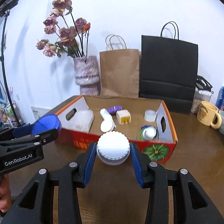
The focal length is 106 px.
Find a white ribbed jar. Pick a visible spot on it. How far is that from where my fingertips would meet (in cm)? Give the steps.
Where the fingertips would meet: pixel (114, 145), depth ≈ 12.9 cm
White ribbed jar: pixel (113, 147), depth ≈ 11.2 cm
Ahead = object depth − fingertip depth = 11.2 − 12.9 = -1.7 cm
Right of the fingertips ≈ -0.1 cm
Down from the fingertips ≈ -0.3 cm
Distance = √(ahead² + right² + down²) = √((-1.7)² + (-0.1)² + (-0.3)²) = 1.7 cm
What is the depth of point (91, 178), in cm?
19.2
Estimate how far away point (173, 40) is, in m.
0.29
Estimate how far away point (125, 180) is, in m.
0.19
